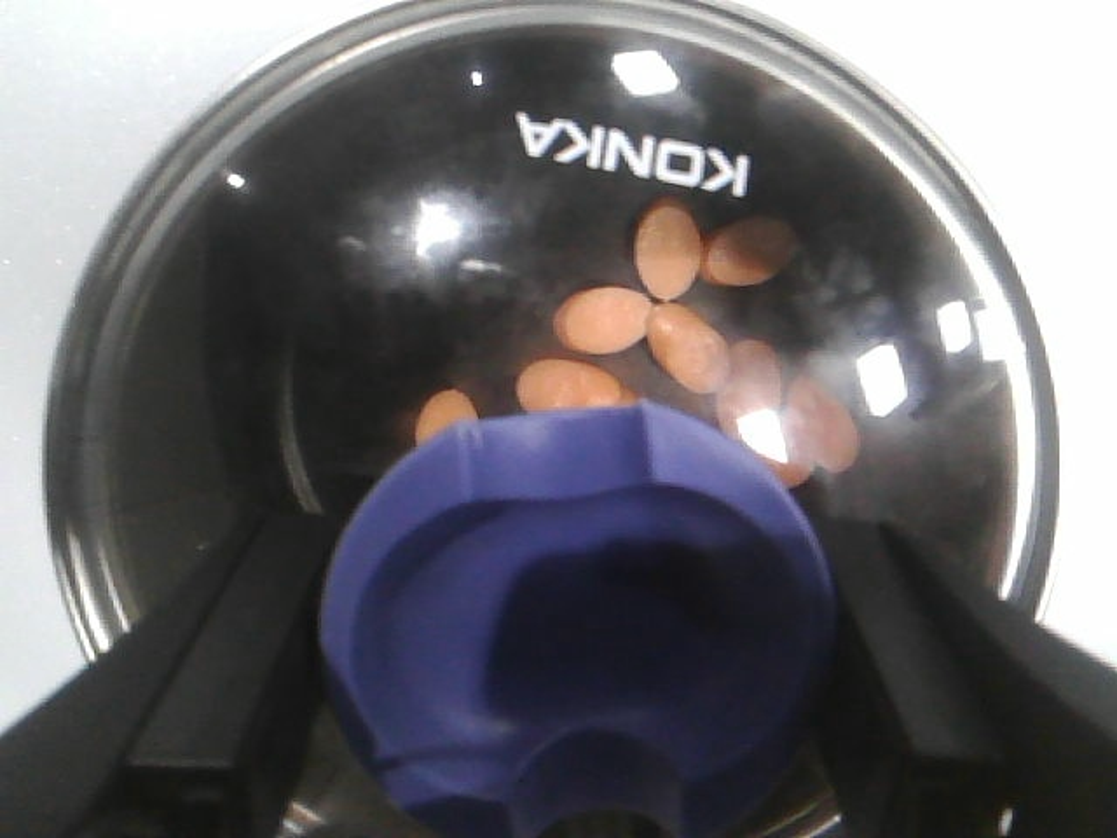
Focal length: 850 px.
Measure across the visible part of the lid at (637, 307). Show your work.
Physical size ~ 15.7 cm
Edge pixels: (66, 334), (1020, 290)
Apparent size = sqrt((1020 - 66)**2 + (334 - 290)**2) = 955 px
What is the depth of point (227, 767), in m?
0.07
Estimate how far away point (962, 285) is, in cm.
14.3
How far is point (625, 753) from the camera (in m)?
0.09
